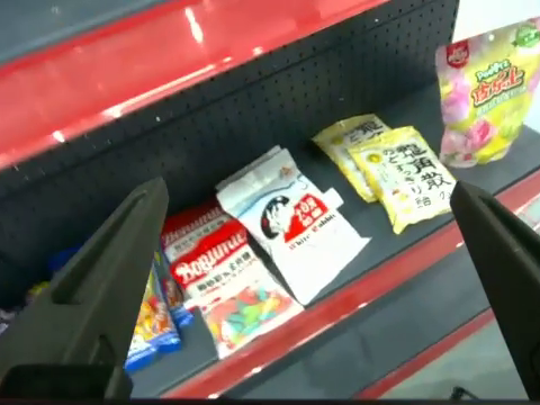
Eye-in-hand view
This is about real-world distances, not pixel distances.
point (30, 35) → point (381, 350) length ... 0.859 m
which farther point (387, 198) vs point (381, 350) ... point (381, 350)
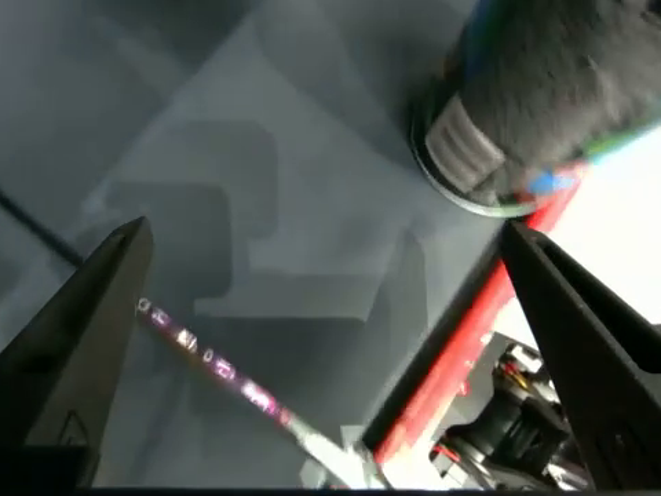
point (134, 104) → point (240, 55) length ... 0.050 m
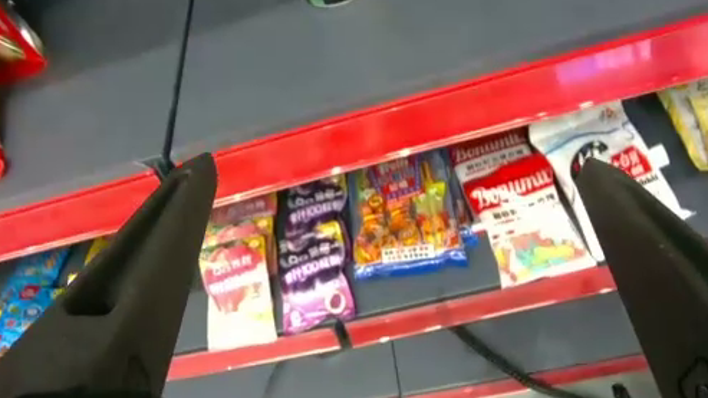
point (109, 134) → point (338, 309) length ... 0.404 m
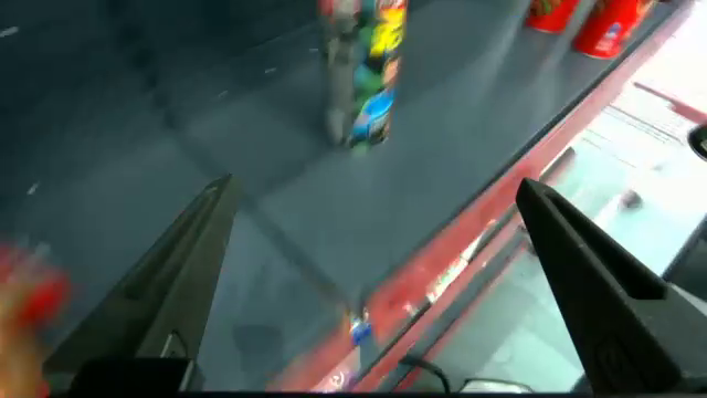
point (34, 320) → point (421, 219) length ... 0.326 m
